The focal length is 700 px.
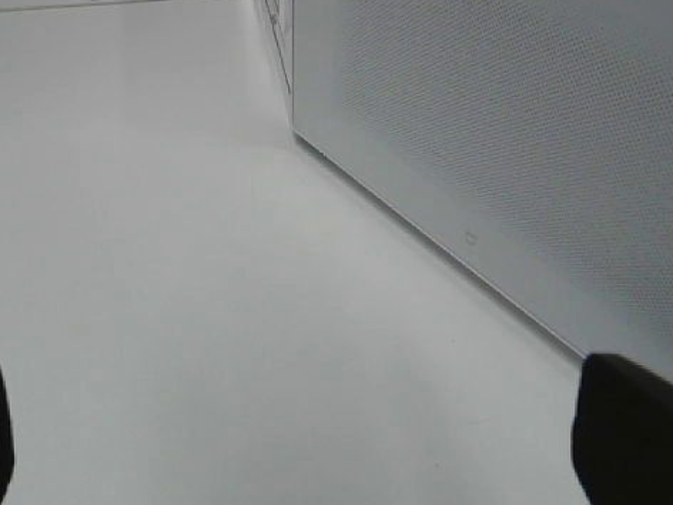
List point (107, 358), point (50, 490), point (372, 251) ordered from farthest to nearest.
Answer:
point (372, 251)
point (107, 358)
point (50, 490)

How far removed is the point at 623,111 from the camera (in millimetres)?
290

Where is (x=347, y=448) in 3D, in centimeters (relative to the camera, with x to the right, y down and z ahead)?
(0.5, 10.2, 37.4)

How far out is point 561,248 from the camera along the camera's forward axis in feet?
1.181

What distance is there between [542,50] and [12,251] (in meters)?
0.351

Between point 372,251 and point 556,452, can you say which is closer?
point 556,452

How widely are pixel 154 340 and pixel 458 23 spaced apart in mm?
245

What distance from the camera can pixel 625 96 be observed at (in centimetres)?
28.5

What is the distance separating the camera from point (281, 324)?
42.3cm

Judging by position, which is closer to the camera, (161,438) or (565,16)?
(565,16)

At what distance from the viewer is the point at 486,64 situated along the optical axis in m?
0.339

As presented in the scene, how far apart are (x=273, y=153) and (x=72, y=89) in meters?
0.191

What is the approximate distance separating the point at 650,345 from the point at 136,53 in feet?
1.530

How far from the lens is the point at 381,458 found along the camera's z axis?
0.371 metres

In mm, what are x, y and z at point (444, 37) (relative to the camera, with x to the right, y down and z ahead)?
(54, -108, 354)

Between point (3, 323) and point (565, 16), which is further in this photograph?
point (3, 323)

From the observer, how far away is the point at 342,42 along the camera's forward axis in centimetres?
43.2

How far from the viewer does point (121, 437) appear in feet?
1.237

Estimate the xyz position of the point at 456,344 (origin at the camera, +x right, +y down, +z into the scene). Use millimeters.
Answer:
(69, 53, 415)

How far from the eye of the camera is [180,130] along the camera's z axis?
0.536 metres

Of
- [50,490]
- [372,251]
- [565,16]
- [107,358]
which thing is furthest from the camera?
[372,251]

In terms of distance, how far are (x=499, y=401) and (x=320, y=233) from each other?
156mm

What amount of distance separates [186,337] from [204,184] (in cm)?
12.9
